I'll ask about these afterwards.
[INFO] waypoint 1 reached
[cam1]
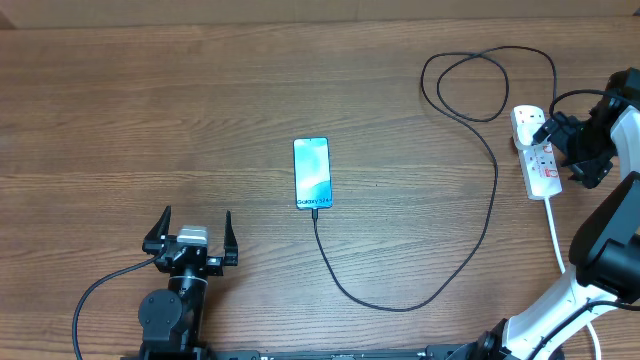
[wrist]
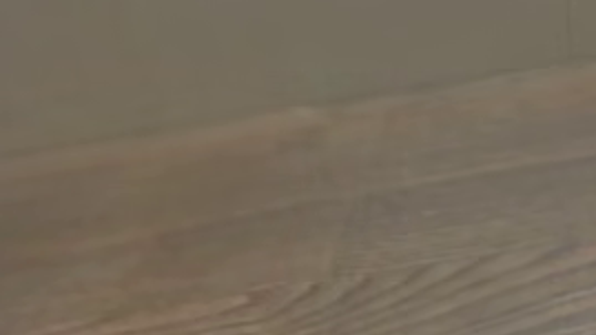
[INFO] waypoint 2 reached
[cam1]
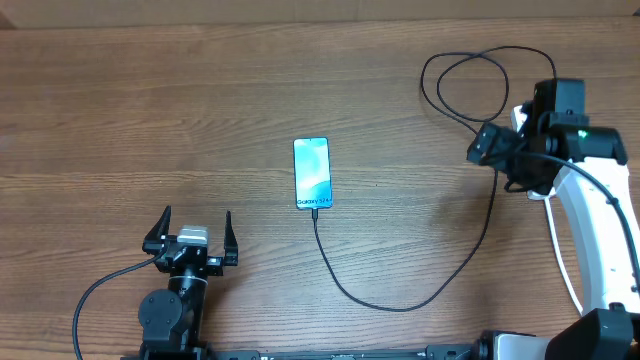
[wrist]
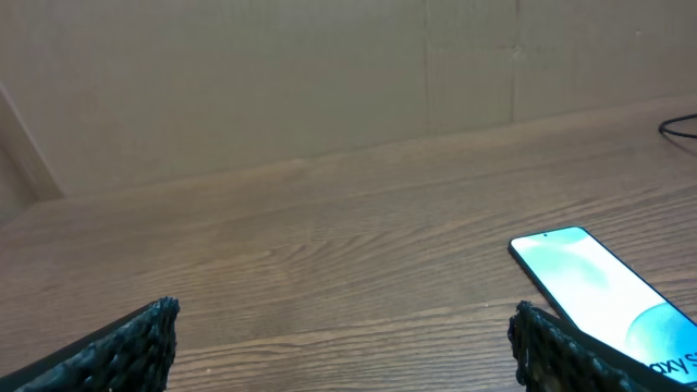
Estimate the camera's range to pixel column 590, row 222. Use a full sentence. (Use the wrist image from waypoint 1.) As far as I can tell, pixel column 590, row 222 is 389 millimeters from the camera.
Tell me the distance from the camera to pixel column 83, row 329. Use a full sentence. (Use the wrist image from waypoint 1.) Looking through the camera, pixel column 83, row 329 is about 418 millimeters away.
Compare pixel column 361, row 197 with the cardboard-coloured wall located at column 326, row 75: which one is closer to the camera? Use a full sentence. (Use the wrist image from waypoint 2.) Of pixel column 361, row 197 and the cardboard-coloured wall located at column 326, row 75, the one in front from the camera's view is pixel column 361, row 197.
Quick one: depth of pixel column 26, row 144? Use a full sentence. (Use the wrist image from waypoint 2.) The distance from the camera to pixel column 26, row 144 is 581 millimeters.
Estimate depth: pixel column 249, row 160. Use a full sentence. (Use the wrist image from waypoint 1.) The scene depth at pixel column 249, row 160 is 559 millimeters.
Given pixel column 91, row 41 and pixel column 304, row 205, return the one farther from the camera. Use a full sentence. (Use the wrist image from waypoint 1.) Of pixel column 91, row 41 and pixel column 304, row 205, the one with the larger depth is pixel column 91, row 41.
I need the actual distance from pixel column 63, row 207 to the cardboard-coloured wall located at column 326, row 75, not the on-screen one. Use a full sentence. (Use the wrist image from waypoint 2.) The straight-line distance between pixel column 63, row 207 and the cardboard-coloured wall located at column 326, row 75 is 492 millimeters.
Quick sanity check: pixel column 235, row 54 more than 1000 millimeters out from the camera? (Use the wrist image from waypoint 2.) Nope.
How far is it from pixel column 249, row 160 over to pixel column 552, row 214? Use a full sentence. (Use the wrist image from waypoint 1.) Pixel column 552, row 214 lies at a distance from pixel column 249, row 160 of about 241 millimeters.
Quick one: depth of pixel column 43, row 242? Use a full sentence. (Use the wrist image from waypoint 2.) The scene depth at pixel column 43, row 242 is 497 millimeters.
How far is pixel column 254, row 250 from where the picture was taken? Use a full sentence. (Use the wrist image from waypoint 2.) Measured from the camera, pixel column 254, row 250 is 406 millimeters away.
